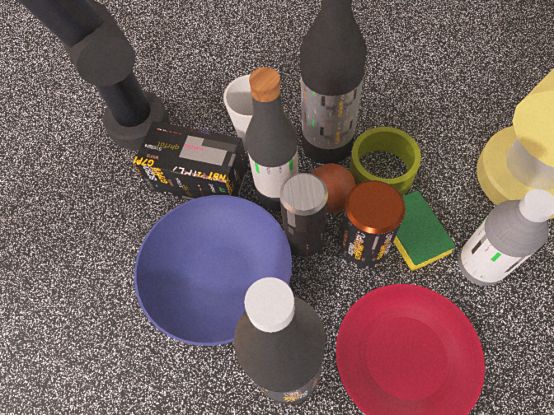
Guess how far the spot at pixel 477,40 is from the lens. Give it in centimetres. -> 76.6 centimeters
How much distance separates the camera from the plate located at 410,354, in centimetres? -> 54.4 centimeters
how much deeper in the frame is the bowl located at 208,266 than the spot at pixel 476,379
Give it in centimetres. -> 9.5 centimeters
How much deeper does the spot at pixel 222,313 sit in the image than the spot at pixel 269,98, in centimetres? -> 12.3 centimeters
